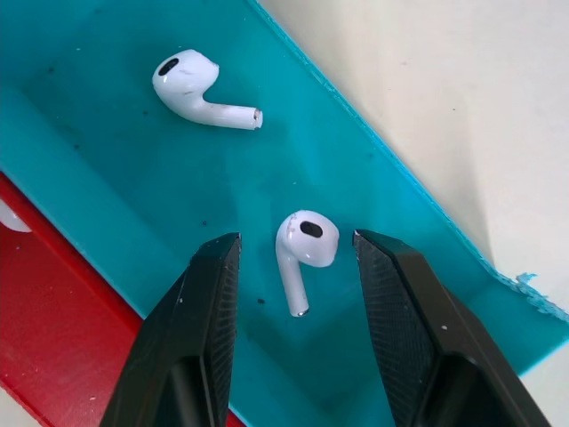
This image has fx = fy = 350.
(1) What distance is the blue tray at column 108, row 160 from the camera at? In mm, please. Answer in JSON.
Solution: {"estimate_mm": 113}
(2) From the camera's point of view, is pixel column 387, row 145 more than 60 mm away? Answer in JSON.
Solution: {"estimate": true}
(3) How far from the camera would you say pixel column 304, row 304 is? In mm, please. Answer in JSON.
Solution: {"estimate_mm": 109}
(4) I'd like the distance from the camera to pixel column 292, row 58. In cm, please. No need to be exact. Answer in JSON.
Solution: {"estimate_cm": 11}
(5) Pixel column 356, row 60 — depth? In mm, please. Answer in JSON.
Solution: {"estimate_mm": 115}
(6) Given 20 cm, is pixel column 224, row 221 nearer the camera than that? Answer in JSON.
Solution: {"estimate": true}
